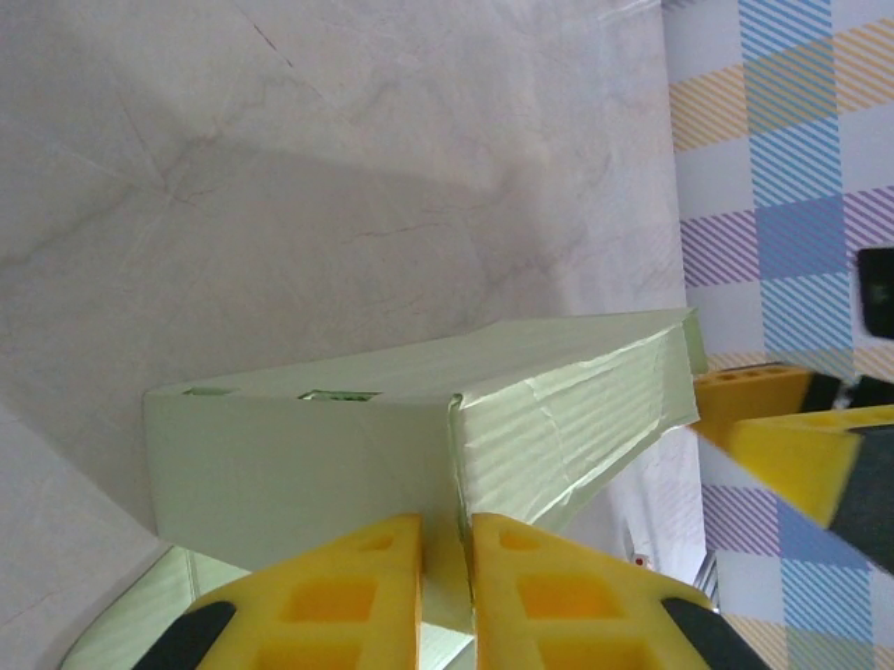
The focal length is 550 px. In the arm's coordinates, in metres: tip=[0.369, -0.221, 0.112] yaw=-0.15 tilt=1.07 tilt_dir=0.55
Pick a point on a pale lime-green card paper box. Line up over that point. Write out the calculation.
Pale lime-green card paper box: at (349, 461)
Where the gripper would land: (284, 519)
Gap right in the image ~ -0.004 m
Gap up in the image ~ 0.014 m
Image right, in the arm's axes = (cos(yaw), sin(yaw)) = (cos(-0.15), sin(-0.15)) = (0.989, -0.149)
Image up, in the arm's axes = (-sin(yaw), cos(yaw)) = (0.149, 0.989)
Move = gap right * image right + gap up * image up = -0.004 * (0.989, -0.149) + 0.014 * (0.149, 0.989) = (-0.002, 0.014) m
Target = tip + move = (0.369, -0.221) + (-0.002, 0.014) = (0.367, -0.207) m
Distance to move = sqrt((-0.002)**2 + 0.014**2) = 0.014 m
Lined up already (within 0.02 m)? 0.014 < 0.02, so yes
